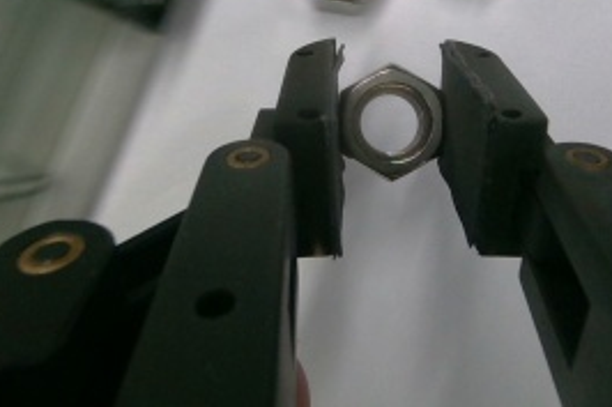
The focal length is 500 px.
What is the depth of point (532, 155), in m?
0.082
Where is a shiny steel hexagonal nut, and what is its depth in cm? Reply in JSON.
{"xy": [389, 81], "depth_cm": 10.0}
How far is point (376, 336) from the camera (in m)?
0.132
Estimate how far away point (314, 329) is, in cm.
13.1
